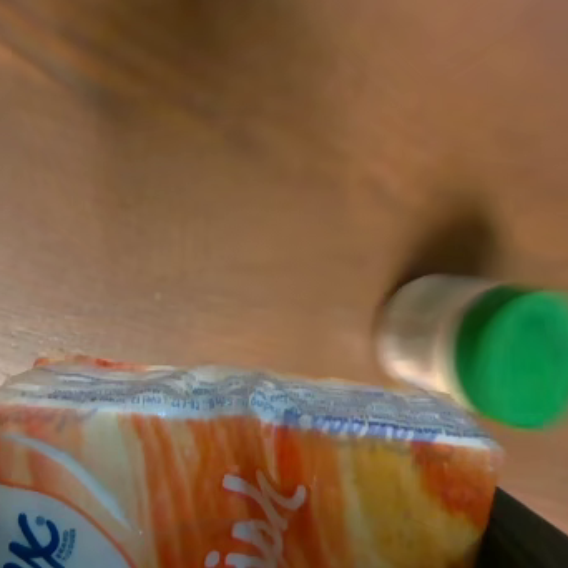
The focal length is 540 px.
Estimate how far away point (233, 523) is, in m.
0.07
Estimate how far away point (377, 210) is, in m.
0.30
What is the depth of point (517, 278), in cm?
33.7
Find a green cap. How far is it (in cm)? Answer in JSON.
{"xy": [525, 351], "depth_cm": 24.4}
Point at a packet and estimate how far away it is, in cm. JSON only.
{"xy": [221, 475], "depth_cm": 6.5}
